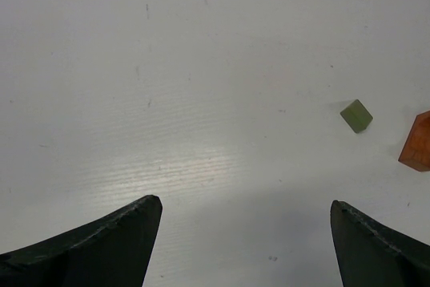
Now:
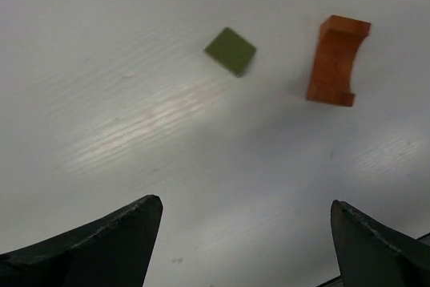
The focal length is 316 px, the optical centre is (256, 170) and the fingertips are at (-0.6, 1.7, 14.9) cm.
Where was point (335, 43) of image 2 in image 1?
[428, 127]
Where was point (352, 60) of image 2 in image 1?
out of view
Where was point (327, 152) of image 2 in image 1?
[405, 202]
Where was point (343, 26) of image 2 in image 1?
out of view
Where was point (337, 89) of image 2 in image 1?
[424, 156]
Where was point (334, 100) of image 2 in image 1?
[422, 162]
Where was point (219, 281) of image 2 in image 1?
out of view
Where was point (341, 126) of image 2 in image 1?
[419, 185]
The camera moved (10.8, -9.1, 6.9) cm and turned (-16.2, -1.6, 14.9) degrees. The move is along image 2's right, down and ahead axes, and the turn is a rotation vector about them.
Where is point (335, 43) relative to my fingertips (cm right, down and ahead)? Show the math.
Same point in image 1: (428, 127)
Lens distortion: small
Corrected for the turn = (428, 127) rotated by (16.2, 1.6, -14.9) degrees = (427, -23)
Parallax in x = 427 - 335 = 92 px
Pixels from centre = 427 - 256 = 171 px
Depth = (focal length * move right - pixels from centre * move ahead) / parallax = (316 * 10.8 - 171 * 6.9) / 92 = (3412.8 - 1179.9) / 92 = 2232.9 / 92 = 24.3 cm
Right of the camera = (x - centre x) * depth / focal length = (335 - 256) * 24.3 / 316 = 6.1 cm
Down from the camera = (y - centre y) * depth / focal length = (43 - 170) * 24.3 / 316 = -9.8 cm
Offset = (right, down, depth) - fingertips = (6.1, -9.8, 24.3) - (-0.6, 1.7, 14.9) = (6.7, -11.5, 9.4) cm
Between the fingers? no
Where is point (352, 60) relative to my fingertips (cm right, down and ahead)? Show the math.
Same point in image 1: out of view, so can't triangulate
Estimated depth ~ 24.3 cm
Right of the camera = (x - centre x) * depth / focal length = (352 - 256) * 24.3 / 316 = 7.4 cm
Down from the camera = (y - centre y) * depth / focal length = (60 - 170) * 24.3 / 316 = -8.5 cm
Offset = (right, down, depth) - fingertips = (7.4, -8.5, 24.3) - (-0.6, 1.7, 14.9) = (8.0, -10.2, 9.4) cm
Between the fingers? no
